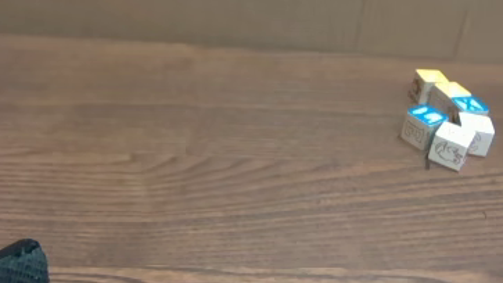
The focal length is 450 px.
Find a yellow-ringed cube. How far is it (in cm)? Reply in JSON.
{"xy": [427, 76], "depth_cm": 50.9}
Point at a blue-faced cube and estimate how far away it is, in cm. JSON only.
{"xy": [423, 119], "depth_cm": 42.8}
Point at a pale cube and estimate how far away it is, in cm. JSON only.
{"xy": [455, 138], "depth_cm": 40.4}
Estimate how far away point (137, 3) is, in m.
0.59
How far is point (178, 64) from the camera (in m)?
0.55
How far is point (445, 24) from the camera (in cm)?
62.2
